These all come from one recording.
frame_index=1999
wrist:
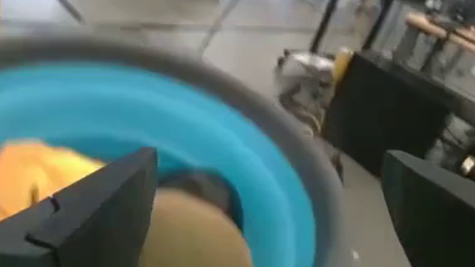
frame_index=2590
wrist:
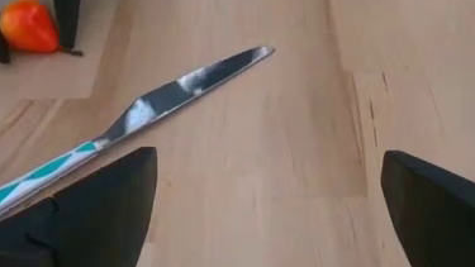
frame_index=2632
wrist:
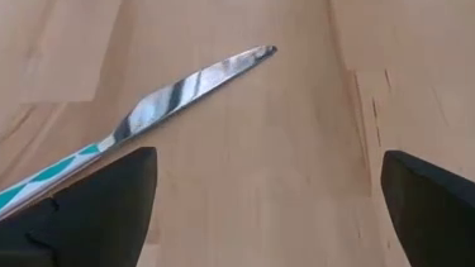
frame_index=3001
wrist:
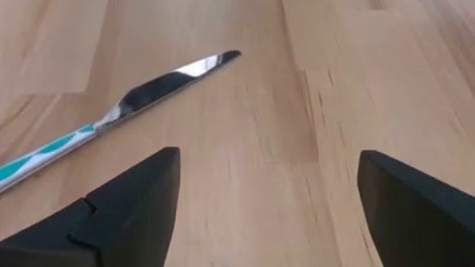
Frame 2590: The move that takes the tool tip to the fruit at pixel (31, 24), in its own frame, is 13 cm left, 1 cm up and 14 cm forward.
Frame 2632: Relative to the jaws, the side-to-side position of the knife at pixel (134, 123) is 6 cm left.
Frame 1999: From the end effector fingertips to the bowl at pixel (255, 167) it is 12 cm.
